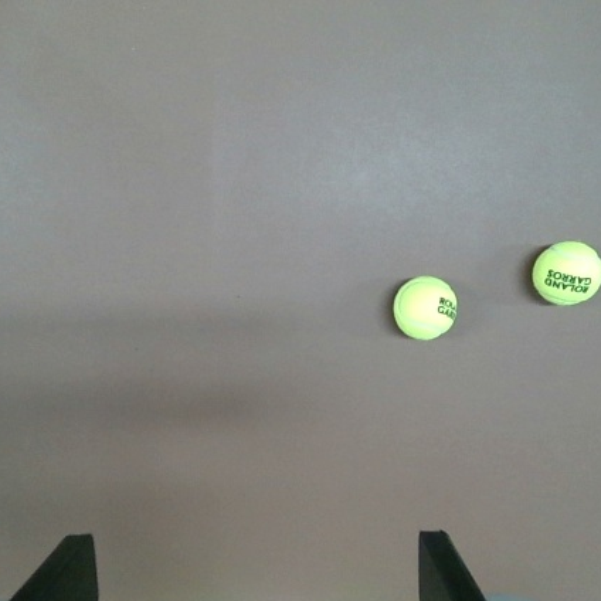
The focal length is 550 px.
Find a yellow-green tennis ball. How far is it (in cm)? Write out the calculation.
Location: (424, 301)
Edge pixels: (425, 277), (425, 339)
Apparent span = 339 - 277 = 62 px
True span: about 6.6 cm
Depth = focal length * true span / apparent span = 550 * 6.6 / 62 = 58.5 cm
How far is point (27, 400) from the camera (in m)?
0.67
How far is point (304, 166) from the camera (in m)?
0.60
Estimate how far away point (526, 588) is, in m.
0.70
